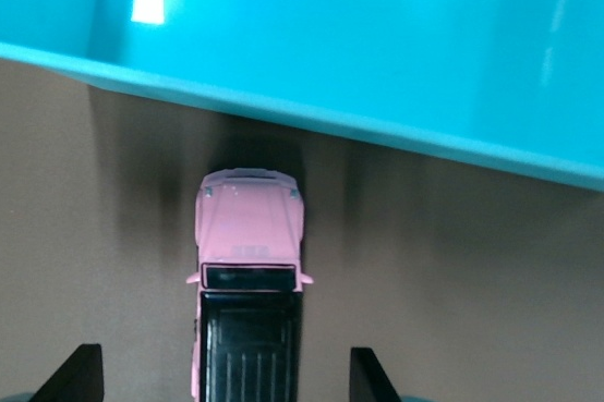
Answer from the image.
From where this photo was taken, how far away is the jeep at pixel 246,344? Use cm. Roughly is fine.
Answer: 18 centimeters
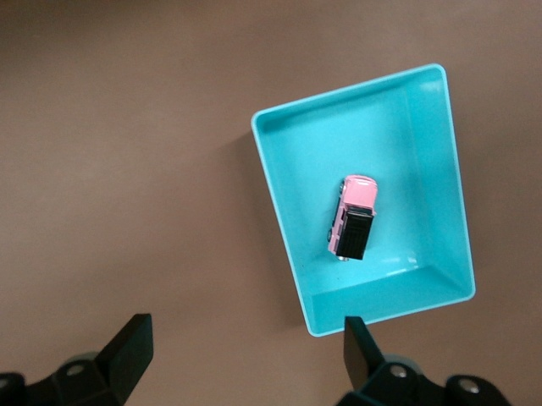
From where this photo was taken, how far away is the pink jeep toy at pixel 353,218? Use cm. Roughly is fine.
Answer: 47 centimeters
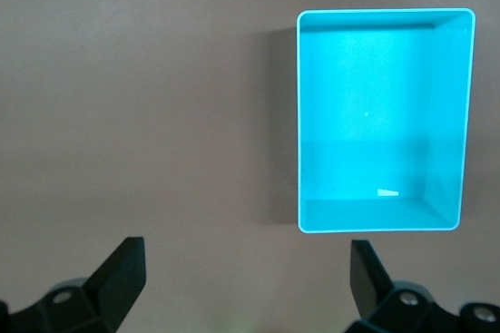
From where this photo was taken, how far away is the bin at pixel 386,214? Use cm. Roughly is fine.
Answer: 55 centimeters
